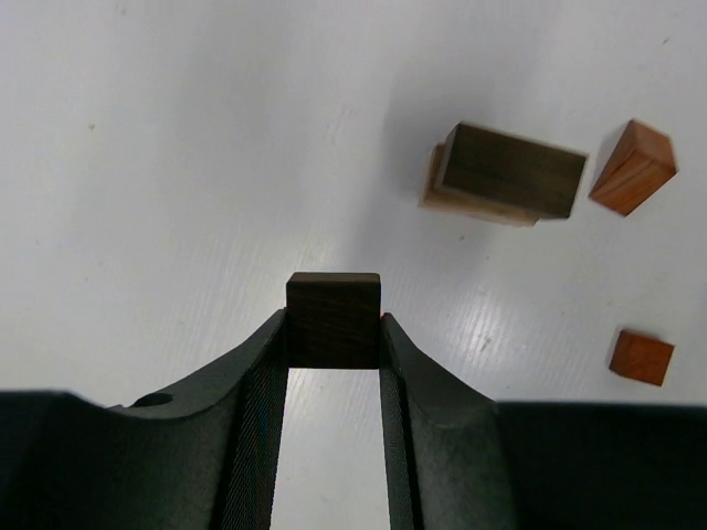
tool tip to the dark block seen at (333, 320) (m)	0.010
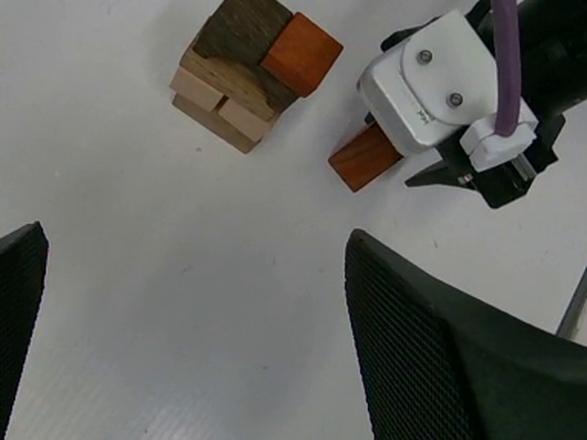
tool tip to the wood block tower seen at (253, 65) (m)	0.167
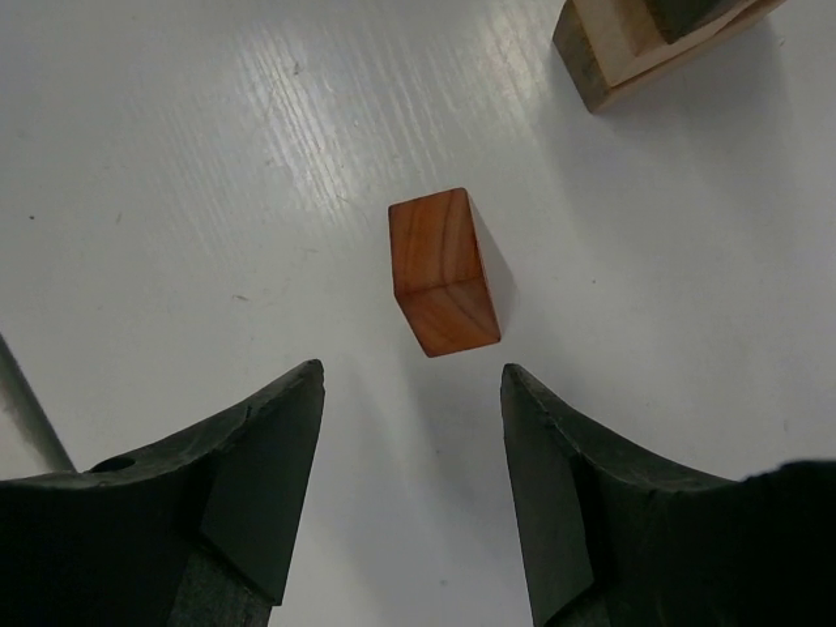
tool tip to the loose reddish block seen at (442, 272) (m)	0.036
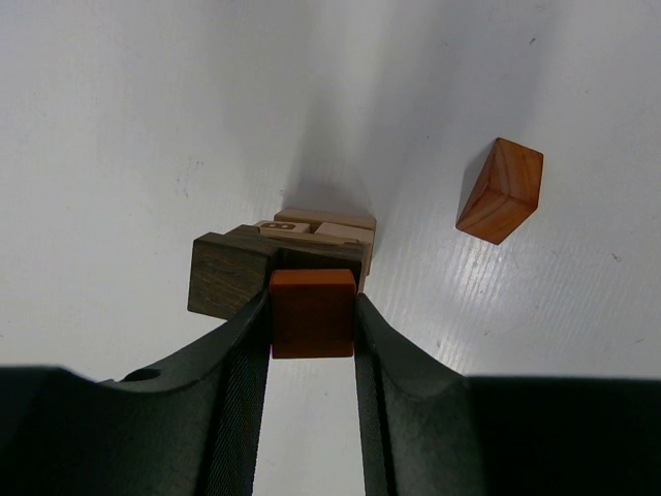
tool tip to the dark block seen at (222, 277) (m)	0.035
